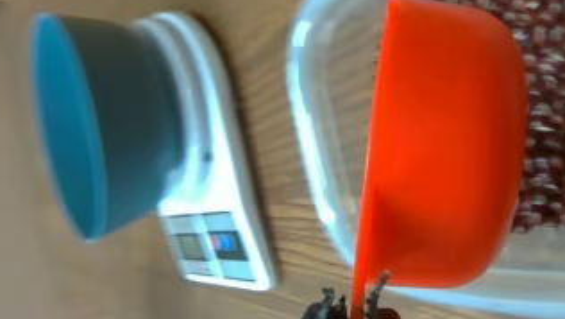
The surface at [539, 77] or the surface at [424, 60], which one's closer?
surface at [424, 60]
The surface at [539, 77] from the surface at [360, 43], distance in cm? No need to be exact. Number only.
7
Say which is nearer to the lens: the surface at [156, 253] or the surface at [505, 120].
surface at [505, 120]
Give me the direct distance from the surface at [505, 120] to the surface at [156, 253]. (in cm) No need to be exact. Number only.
59
